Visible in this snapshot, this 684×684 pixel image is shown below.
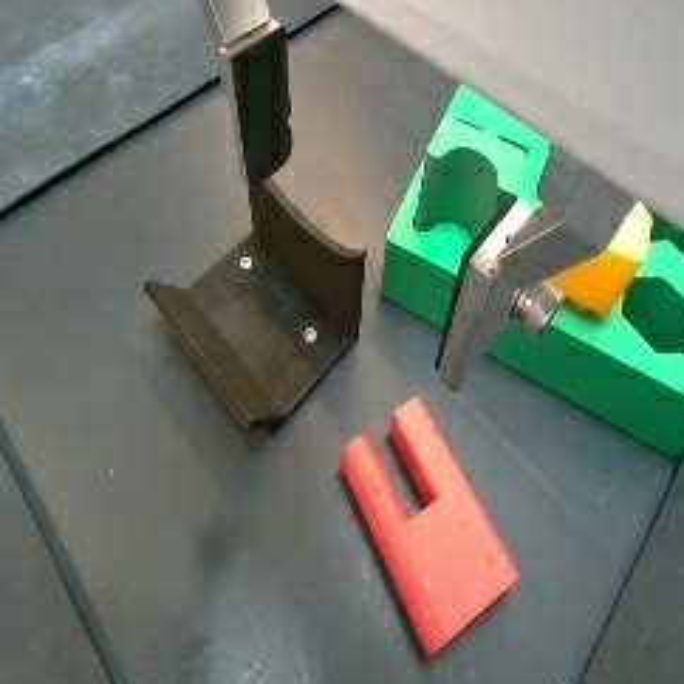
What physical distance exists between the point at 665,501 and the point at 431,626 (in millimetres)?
172

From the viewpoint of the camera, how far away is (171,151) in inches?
16.99

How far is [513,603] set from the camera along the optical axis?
0.876 ft

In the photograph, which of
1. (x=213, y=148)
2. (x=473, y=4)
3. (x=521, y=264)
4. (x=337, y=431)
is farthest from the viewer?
(x=213, y=148)

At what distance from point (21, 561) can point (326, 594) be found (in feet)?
0.578

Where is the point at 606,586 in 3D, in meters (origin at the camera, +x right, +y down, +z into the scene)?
(0.162, 0.112, 0.273)

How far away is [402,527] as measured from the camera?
0.260 meters

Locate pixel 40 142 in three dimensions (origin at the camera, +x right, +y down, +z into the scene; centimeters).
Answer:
(-27.7, -13.8, 39.3)

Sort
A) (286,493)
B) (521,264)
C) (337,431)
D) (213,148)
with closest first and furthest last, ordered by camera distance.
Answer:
1. (521,264)
2. (286,493)
3. (337,431)
4. (213,148)

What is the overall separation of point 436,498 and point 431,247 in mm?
133

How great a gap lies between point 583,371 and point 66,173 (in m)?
0.461

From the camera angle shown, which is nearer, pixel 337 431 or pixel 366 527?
pixel 366 527

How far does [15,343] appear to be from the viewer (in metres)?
0.330

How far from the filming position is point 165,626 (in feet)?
0.832

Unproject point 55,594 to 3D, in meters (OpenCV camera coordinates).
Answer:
(-0.163, 0.108, 0.245)

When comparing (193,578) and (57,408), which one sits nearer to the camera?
(193,578)

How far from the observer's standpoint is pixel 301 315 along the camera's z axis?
343 millimetres

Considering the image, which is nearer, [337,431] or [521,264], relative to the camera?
[521,264]

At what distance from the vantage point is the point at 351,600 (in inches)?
10.39

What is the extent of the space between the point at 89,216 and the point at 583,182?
1.359ft

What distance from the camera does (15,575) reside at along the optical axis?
24.0 centimetres

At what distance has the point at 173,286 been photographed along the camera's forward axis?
0.335 m

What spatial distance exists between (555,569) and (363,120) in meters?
0.355
